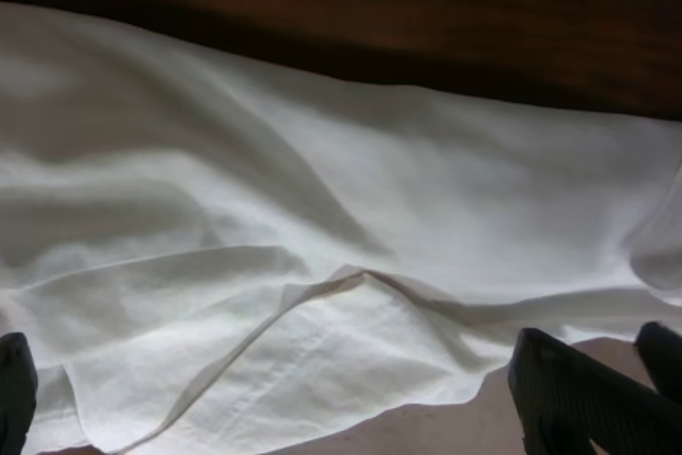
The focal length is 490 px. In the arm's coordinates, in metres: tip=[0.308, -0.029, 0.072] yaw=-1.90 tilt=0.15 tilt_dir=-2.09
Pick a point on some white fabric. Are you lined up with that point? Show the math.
White fabric: pixel (269, 242)
Going straight down, the gripper lands at: (245, 202)
Offset right in the image ≈ 0.009 m
Offset up in the image ≈ -0.016 m
Image right, in the arm's axes = (cos(yaw), sin(yaw)) = (cos(-1.90), sin(-1.90)) = (-0.323, -0.946)
Image up, in the arm's axes = (-sin(yaw), cos(yaw)) = (0.946, -0.323)
Move = offset right × image right + offset up × image up = 0.009 × (-0.323, -0.946) + (-0.016) × (0.946, -0.323) = (-0.018, -0.003) m
Goal = tip + move = (0.308, -0.029) + (-0.018, -0.003) = (0.290, -0.032) m
Distance to move = √((-0.018)² + (-0.003)²) = 0.018 m
Lined up (within 0.02 m)? 0.018 < 0.02, so yes
